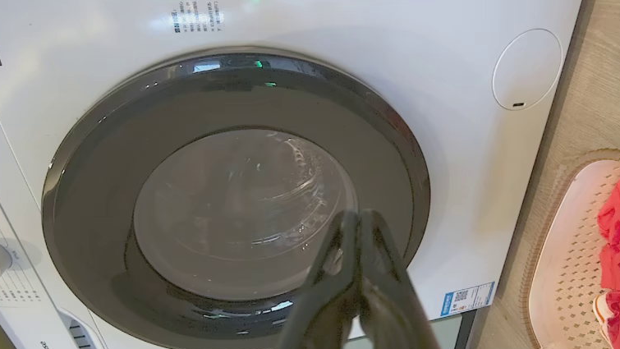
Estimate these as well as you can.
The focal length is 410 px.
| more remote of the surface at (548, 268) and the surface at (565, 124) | the surface at (565, 124) |
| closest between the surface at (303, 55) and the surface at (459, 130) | the surface at (303, 55) |
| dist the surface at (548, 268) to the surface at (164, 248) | 51 centimetres |
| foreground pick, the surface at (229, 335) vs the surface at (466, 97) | the surface at (466, 97) |
